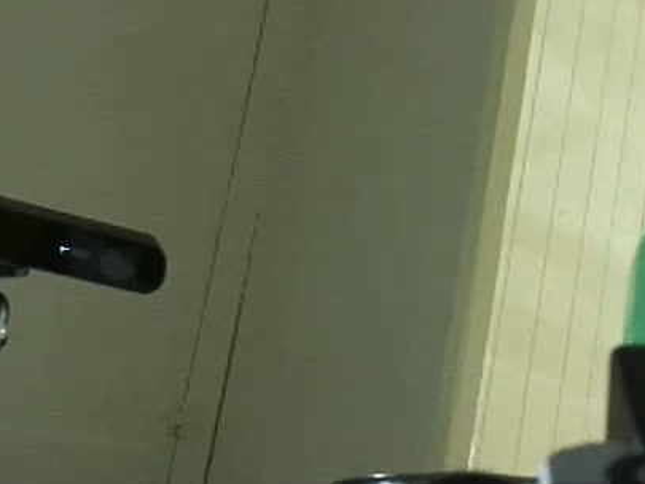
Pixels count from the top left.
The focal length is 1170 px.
shallower of the spot at pixel column 144, row 53 and the spot at pixel column 400, row 317: The spot at pixel column 400, row 317.
3D distance between the spot at pixel column 144, row 53 and the spot at pixel column 115, row 183: 0.2 metres.
the spot at pixel column 115, row 183 depth (from camera): 1.5 metres.
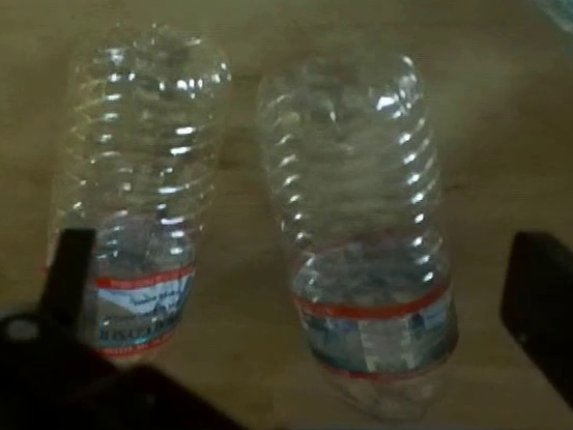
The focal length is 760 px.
3D distance between the spot at pixel column 296, row 23 and the spot at pixel column 68, row 38: 0.1 metres.
the spot at pixel column 296, row 23 depth (from camera): 0.3 metres.
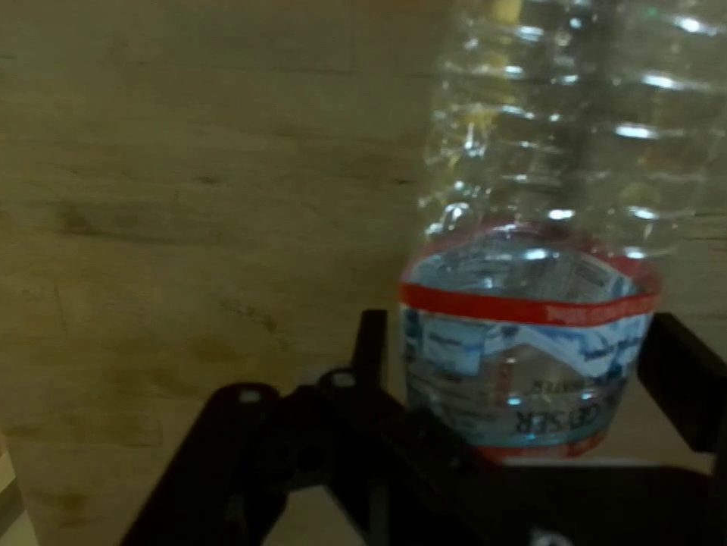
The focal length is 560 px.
3D distance between the spot at pixel column 703, row 325 and the wooden table at column 148, row 228: 0.2 metres.
the red-edged label at column 526, row 363 depth (from camera): 0.1 metres.
